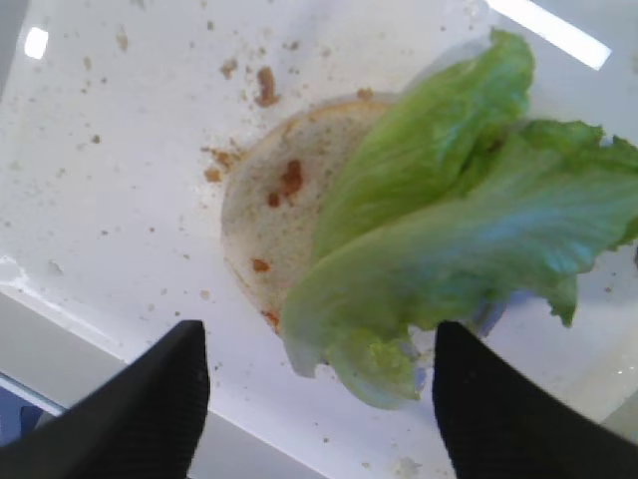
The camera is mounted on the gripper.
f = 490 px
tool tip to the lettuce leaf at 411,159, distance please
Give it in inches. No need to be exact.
2 inches
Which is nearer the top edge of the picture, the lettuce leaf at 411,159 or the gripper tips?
the lettuce leaf at 411,159
